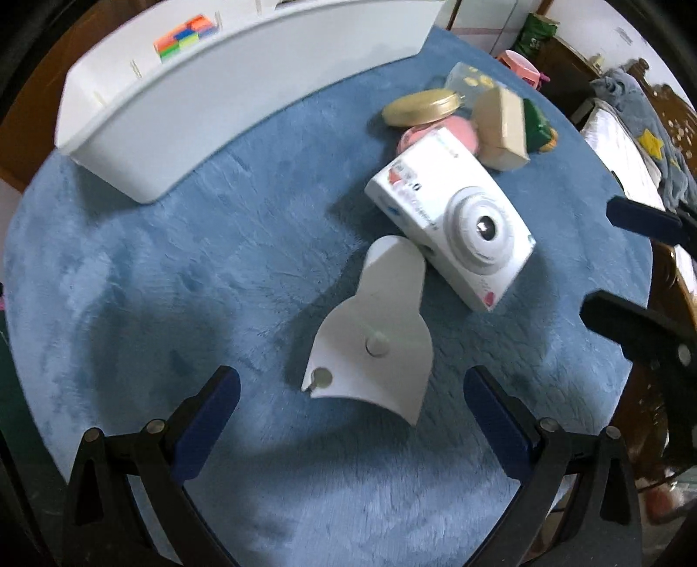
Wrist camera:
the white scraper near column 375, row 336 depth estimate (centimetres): 11
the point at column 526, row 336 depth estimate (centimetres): 13
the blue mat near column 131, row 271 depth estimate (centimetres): 12
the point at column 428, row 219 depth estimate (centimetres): 11
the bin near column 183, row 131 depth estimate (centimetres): 11
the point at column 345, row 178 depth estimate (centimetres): 14
